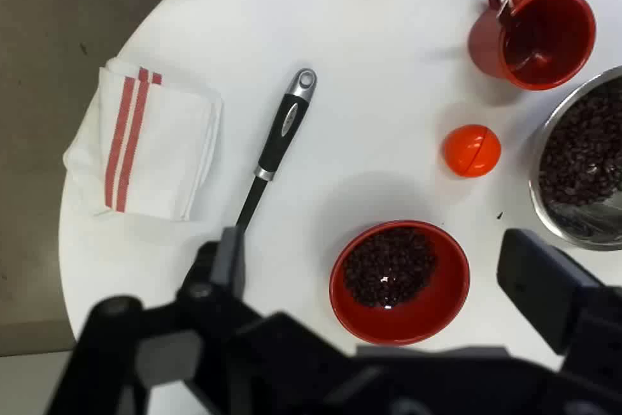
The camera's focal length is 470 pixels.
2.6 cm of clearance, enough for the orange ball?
no
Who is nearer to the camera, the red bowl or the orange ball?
the orange ball
